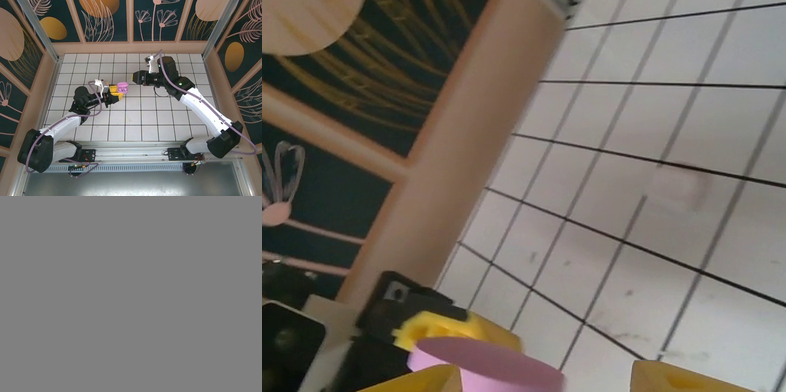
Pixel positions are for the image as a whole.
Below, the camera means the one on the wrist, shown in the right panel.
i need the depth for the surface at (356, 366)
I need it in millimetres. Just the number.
209
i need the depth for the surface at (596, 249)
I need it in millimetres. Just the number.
507
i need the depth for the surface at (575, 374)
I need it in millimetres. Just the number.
456
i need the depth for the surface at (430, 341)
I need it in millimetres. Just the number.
162
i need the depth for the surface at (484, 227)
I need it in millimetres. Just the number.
686
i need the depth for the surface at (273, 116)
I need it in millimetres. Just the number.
611
